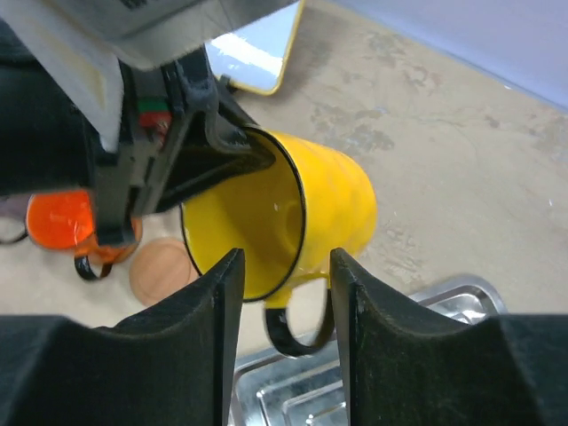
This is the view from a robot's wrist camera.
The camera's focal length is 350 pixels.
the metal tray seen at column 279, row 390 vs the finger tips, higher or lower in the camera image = lower
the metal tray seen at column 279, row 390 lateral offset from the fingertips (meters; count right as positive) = -0.011
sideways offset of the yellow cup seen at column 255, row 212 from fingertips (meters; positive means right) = -0.022
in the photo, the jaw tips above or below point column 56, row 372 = above
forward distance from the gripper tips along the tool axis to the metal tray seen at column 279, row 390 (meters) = 0.013
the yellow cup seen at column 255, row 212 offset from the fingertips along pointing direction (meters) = 0.066
